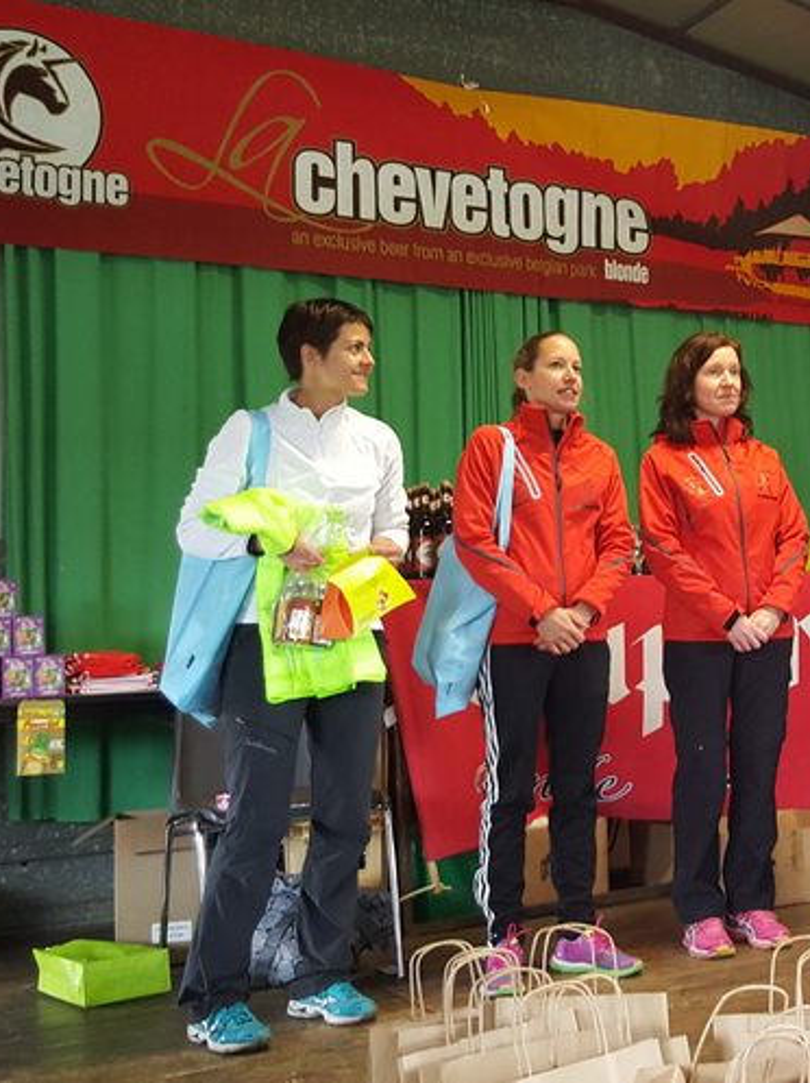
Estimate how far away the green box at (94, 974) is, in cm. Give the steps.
Edges: (36, 980), (171, 969)
Actual size ≈ 30.9 cm
Size in pixels = sqrt((171 - 36)^2 + (980 - 969)^2) = 135 px
Focal length ≈ 1320 px
Distance = focal length * actual size / size in pixels = 1320 * 30.9 / 135 = 302.1 cm
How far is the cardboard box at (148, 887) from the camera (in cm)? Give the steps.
Edges: (155, 810), (157, 943)
Actual size ≈ 35.2 cm
Size in pixels = sqrt((157 - 155)^2 + (943 - 810)^2) = 133 px
Distance = focal length * actual size / size in pixels = 1320 * 35.2 / 133 = 349.4 cm
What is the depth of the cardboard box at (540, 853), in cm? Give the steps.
Edges: (544, 816), (544, 906)
Actual size ≈ 25.5 cm
Size in pixels = 906 - 816 = 90 px
Distance = focal length * actual size / size in pixels = 1320 * 25.5 / 90 = 374.0 cm
